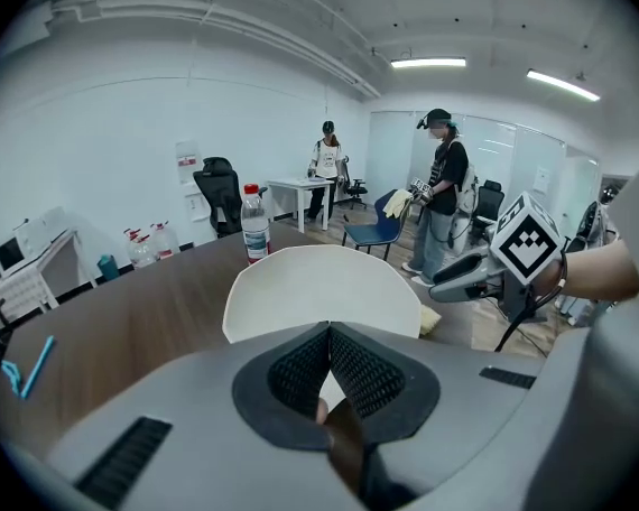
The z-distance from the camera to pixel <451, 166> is 1.16 m.
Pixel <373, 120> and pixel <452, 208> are 4.54 m apart.
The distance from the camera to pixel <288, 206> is 3.32 m.
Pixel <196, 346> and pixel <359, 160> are 5.42 m apart.
